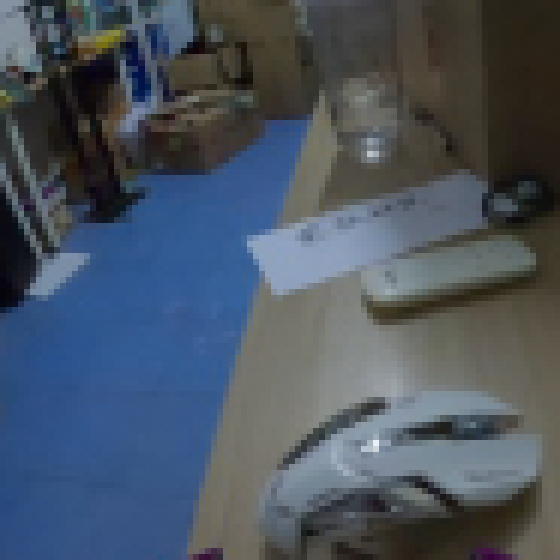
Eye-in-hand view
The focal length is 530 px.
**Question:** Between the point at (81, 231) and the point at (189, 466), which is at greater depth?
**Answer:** point at (81, 231)

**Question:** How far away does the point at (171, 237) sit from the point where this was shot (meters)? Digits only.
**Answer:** 2.11

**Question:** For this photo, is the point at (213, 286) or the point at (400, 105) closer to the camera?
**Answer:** point at (400, 105)

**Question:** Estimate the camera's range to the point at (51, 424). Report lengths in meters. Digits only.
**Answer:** 1.36

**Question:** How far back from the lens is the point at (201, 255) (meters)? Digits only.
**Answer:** 1.94

